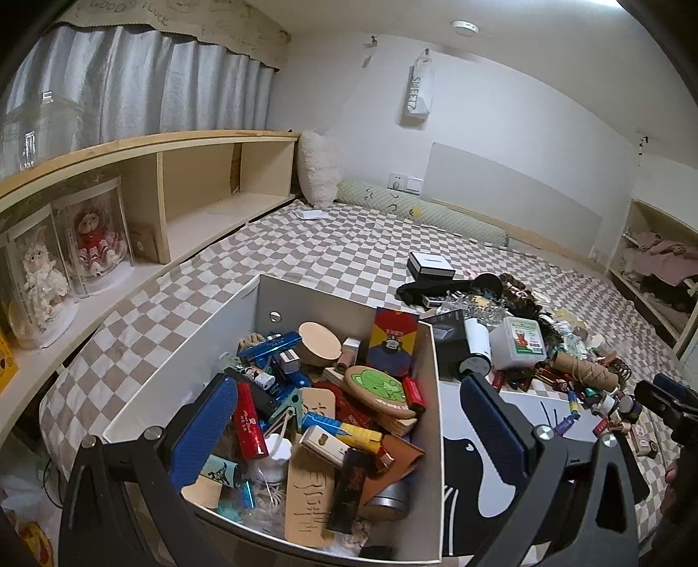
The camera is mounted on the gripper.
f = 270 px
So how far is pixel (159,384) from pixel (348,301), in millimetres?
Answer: 261 mm
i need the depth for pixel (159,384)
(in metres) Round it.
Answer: 0.19 m
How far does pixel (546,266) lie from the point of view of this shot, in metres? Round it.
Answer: 1.05 m
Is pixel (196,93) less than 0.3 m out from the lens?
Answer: no
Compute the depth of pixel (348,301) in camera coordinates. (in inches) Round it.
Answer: 15 in
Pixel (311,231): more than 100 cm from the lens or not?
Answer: no
